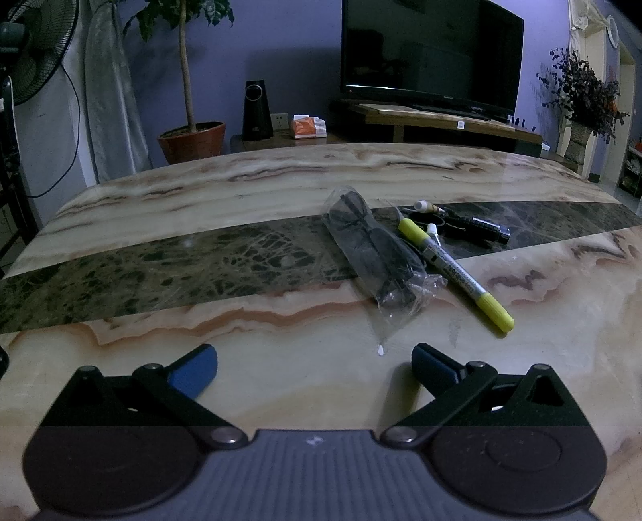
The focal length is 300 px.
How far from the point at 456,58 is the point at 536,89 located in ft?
3.598

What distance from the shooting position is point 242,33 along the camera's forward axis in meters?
0.968

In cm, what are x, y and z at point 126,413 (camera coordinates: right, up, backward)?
(-4.9, -3.6, -6.1)

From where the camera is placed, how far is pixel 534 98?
4.685 feet

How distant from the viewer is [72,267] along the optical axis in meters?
0.227

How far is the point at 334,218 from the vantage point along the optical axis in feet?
0.831

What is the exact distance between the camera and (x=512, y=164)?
0.517m

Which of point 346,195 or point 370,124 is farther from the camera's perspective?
point 370,124

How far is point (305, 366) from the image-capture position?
0.504ft

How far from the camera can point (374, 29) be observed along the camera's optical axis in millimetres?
852

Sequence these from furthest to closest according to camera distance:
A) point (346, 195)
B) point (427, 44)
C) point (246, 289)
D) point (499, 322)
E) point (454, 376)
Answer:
point (427, 44) → point (346, 195) → point (246, 289) → point (499, 322) → point (454, 376)

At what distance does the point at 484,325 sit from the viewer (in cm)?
17.2

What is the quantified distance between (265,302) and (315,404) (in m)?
0.079

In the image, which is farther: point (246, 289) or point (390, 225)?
point (390, 225)

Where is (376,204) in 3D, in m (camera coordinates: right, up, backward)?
(0.065, 0.076, -0.308)

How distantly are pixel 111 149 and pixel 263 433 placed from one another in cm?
114.7

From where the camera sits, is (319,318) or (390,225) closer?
(319,318)

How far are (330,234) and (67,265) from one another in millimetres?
273

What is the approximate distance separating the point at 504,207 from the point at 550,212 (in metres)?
0.098

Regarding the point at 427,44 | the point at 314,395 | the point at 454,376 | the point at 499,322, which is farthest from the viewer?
the point at 427,44

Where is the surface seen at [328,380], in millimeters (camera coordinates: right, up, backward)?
(6, -53, -147)

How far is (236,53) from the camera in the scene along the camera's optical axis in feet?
3.348

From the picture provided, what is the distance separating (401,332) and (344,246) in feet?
0.279
